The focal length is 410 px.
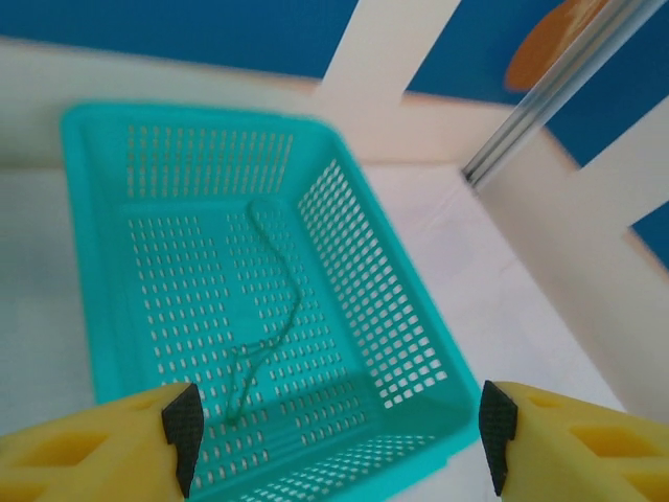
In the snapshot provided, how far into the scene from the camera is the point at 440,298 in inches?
20.57

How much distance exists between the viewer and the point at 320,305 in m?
0.43

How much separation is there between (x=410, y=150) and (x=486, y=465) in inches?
17.32

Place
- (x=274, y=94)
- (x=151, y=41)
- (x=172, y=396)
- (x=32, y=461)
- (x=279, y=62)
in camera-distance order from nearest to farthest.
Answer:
(x=32, y=461) < (x=172, y=396) < (x=151, y=41) < (x=279, y=62) < (x=274, y=94)

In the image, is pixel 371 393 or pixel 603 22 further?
pixel 603 22

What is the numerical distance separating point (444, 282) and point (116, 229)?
389 mm

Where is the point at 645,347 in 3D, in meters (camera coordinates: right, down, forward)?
(0.444, 0.139, 0.582)

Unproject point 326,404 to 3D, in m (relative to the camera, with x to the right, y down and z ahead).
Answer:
(-0.008, 0.141, 0.376)

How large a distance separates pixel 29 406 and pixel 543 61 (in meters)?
0.71

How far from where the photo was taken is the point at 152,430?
7.2 cm

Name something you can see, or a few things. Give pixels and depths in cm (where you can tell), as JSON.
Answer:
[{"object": "cable", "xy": [295, 298]}, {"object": "basket", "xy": [366, 283], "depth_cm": 40.8}]

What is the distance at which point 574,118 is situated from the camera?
630 millimetres

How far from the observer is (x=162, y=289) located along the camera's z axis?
37.4 centimetres

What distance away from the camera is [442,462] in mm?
281

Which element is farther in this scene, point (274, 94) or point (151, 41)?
point (274, 94)

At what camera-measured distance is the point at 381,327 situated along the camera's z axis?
0.39 m

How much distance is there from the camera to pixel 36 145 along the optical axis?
385 mm

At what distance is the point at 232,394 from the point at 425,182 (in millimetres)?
456
